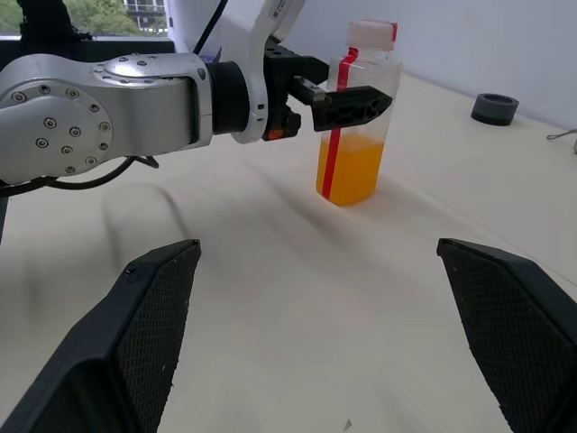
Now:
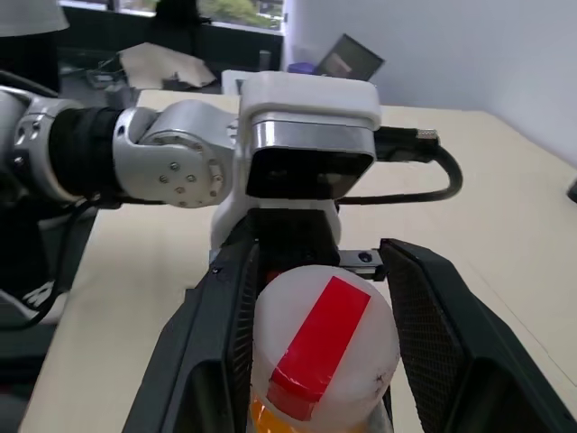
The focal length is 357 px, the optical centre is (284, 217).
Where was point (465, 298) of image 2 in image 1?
on the gripper
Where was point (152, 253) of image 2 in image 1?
[61, 247]
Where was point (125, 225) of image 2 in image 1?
[23, 229]
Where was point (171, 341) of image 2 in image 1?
on the gripper
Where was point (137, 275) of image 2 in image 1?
[47, 273]
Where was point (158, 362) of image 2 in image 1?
on the gripper
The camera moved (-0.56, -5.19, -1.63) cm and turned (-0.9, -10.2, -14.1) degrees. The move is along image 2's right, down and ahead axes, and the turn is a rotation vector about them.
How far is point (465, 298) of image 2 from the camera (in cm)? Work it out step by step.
Same point in image 1: it moves with the camera, so can't triangulate
Estimated depth ≈ 7.0 cm
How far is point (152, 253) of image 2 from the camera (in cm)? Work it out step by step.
Same point in image 1: (61, 247)
Lens distortion: small
Corrected for the turn = (61, 247) rotated by (0.9, 10.2, 14.1) degrees = (141, 196)
Shift in y = 196 - 253 = -57 px
Pixels from centre = 196 - 217 = -21 px
Depth = (focal length × move down - pixels from centre × move ahead) / shift = (357 × (-5.19) - (-21) × (-1.63)) / (-57) = (-1852.83 - 34.23) / (-57) = -1887.06 / (-57) = 33.1 cm
